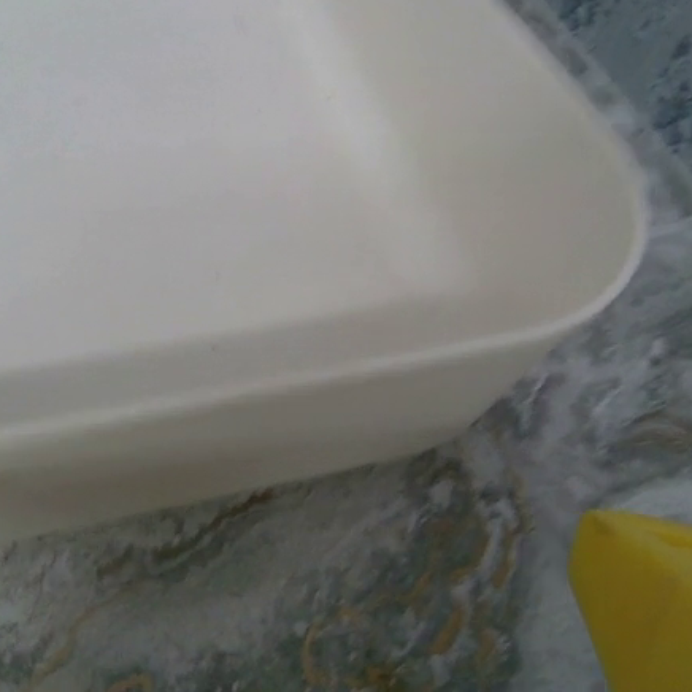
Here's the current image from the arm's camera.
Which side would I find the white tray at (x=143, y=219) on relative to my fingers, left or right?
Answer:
left
